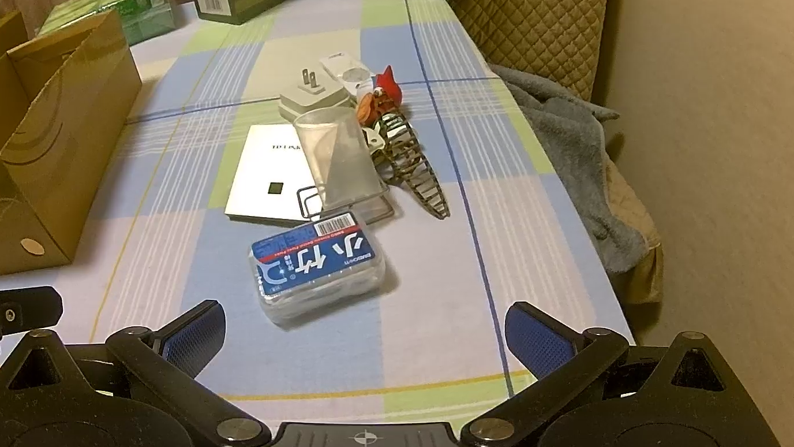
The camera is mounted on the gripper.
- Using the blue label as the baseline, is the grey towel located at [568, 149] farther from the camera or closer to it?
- farther
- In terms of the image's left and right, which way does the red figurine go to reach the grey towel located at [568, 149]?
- right
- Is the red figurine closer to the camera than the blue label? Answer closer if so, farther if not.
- farther
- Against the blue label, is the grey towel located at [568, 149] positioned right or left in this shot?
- right
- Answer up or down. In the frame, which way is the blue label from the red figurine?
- down
